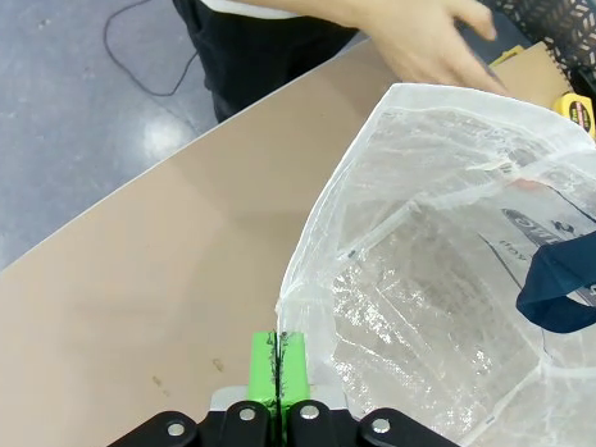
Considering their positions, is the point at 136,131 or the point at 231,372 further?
the point at 136,131

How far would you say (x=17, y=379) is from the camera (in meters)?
0.370

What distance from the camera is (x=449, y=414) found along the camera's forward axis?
40.1 centimetres

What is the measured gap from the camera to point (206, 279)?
16.30 inches

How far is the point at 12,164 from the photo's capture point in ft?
4.053

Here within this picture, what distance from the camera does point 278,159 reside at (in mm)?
445

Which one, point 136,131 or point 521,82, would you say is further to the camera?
point 136,131

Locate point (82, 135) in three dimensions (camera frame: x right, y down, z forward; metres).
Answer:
(-0.645, -0.269, 1.279)

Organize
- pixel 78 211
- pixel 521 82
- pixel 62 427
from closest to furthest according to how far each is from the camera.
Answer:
pixel 62 427 → pixel 521 82 → pixel 78 211

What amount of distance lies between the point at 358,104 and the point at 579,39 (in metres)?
0.269

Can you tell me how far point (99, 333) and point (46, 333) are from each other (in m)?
0.054

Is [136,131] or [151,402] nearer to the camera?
[151,402]

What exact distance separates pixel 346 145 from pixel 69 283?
300 mm

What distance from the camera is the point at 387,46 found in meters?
0.349

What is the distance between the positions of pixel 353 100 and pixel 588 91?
282 millimetres

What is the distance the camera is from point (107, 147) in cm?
128.1

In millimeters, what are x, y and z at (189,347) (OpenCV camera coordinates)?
(-97, 112, 399)

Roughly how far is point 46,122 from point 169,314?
1160mm

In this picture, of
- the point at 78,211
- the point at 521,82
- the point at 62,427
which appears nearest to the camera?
the point at 62,427

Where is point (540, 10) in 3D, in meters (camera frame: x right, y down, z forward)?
(0.276, -0.241, 0.440)

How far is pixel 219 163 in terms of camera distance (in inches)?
17.21

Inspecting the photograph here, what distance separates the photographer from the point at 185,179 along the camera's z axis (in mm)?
429

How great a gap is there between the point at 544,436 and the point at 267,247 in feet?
1.033
